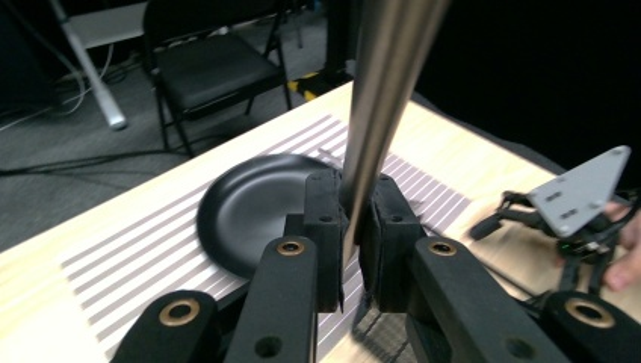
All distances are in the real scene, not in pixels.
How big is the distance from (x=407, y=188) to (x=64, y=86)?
212.5 centimetres

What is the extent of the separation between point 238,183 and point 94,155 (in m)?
1.327

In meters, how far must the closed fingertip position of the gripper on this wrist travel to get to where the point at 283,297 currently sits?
0.060

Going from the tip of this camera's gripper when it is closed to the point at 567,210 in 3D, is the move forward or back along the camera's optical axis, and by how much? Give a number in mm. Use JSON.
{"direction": "forward", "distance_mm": 182}

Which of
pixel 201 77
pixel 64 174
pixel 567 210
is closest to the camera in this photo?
pixel 567 210

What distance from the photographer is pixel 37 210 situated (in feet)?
4.053

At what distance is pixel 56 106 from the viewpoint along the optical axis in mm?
1680

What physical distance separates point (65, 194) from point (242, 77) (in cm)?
87.5

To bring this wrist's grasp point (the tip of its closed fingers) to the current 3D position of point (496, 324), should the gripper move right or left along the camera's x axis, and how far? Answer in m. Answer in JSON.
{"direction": "right", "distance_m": 0.018}

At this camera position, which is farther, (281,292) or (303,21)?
(303,21)

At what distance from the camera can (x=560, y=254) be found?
34.2cm

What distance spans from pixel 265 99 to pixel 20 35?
1028mm

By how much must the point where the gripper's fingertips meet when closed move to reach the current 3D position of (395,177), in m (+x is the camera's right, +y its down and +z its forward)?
(0.101, -0.013, 0.376)

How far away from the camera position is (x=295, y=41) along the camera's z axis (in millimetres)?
2188

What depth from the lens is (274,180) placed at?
0.467m

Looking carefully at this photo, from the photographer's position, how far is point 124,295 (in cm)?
36.0

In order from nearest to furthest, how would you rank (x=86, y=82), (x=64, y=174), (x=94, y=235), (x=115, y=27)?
(x=94, y=235), (x=64, y=174), (x=115, y=27), (x=86, y=82)

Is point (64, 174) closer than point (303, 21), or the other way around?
point (64, 174)

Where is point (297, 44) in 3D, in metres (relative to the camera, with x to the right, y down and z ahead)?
(-0.155, -0.901, 2.152)

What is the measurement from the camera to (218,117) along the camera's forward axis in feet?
5.258

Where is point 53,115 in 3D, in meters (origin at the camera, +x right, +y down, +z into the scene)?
(-1.336, -0.331, 1.628)

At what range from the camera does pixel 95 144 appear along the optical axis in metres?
1.485

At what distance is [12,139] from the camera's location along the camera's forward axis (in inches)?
59.07

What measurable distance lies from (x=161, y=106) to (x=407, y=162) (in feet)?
3.147

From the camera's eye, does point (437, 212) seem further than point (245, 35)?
No

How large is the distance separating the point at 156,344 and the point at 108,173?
1582 millimetres

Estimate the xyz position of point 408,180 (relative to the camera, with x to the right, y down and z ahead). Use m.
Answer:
(0.130, -0.002, 0.485)
